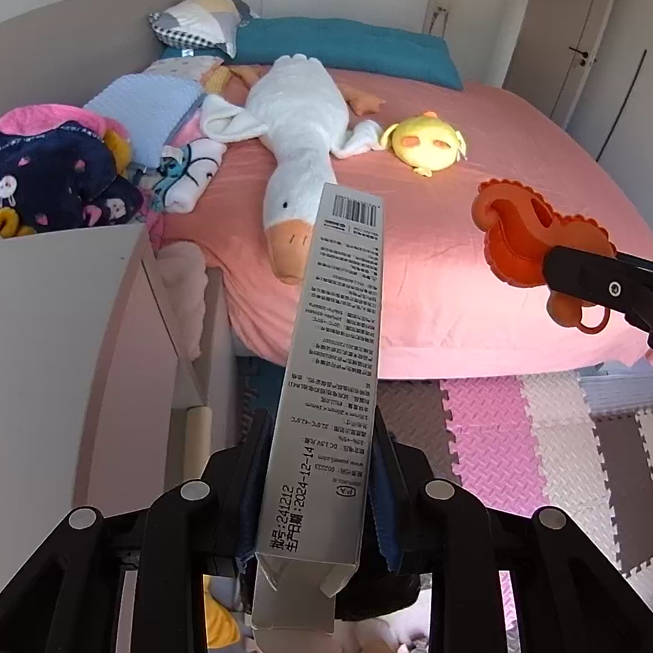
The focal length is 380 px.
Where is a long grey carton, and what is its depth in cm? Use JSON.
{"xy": [324, 411], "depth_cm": 10.1}
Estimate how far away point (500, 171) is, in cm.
95.2
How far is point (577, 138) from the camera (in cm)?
175.1
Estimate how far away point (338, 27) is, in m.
1.304
